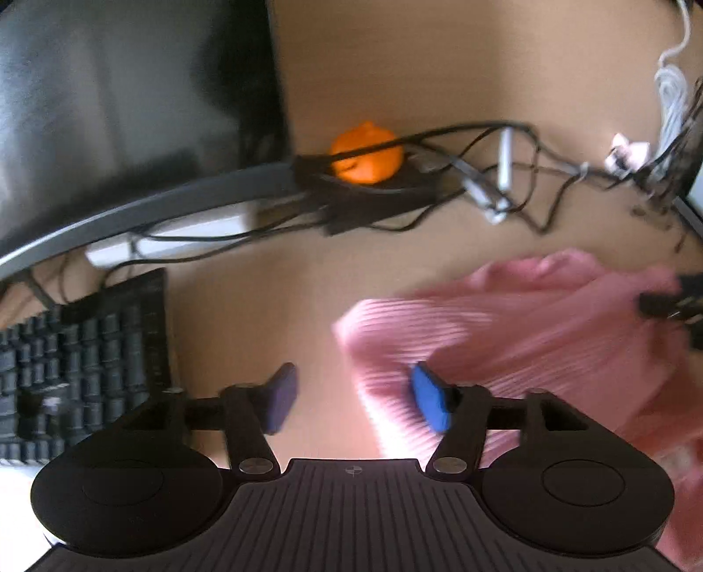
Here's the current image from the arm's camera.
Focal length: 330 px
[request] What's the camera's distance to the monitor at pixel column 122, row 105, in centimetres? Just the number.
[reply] 11.6
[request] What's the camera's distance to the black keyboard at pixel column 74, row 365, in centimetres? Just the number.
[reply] 15.6
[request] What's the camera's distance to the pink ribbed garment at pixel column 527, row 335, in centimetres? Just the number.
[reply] 16.2
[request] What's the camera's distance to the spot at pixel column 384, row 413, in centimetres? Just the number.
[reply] 14.3
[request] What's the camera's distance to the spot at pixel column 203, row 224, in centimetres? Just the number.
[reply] 25.4
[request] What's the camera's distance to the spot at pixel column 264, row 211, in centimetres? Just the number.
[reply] 28.5
